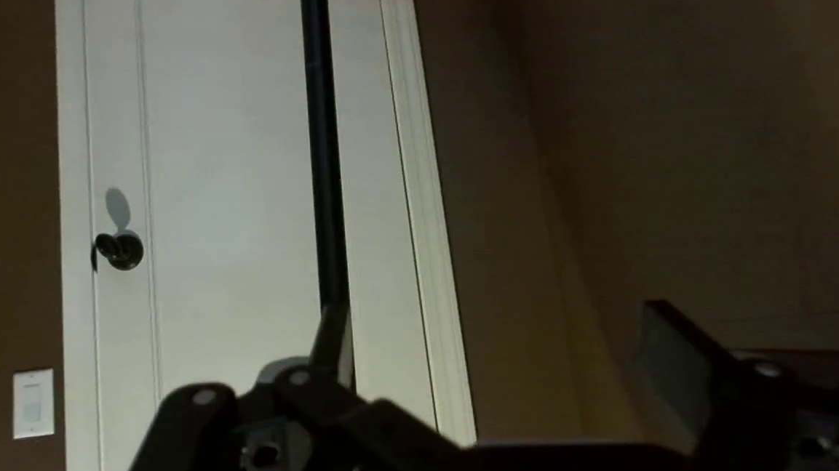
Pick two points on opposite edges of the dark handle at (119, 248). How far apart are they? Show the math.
Real size ≈ 6.8 cm
Edge pixels: (119, 233), (119, 270)
Size in pixels = 270 − 233 = 37 px
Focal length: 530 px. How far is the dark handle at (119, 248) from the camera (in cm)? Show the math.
Distance from the camera = focal length × real size / size in pixels = 530 × 6.8 / 37 = 97.4 cm
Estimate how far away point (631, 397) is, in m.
0.792
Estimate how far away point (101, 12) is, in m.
1.085
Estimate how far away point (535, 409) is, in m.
0.907
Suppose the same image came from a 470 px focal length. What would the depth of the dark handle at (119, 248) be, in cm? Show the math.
Distance from the camera = focal length × real size / size in pixels = 470 × 6.8 / 37 = 86.4 cm
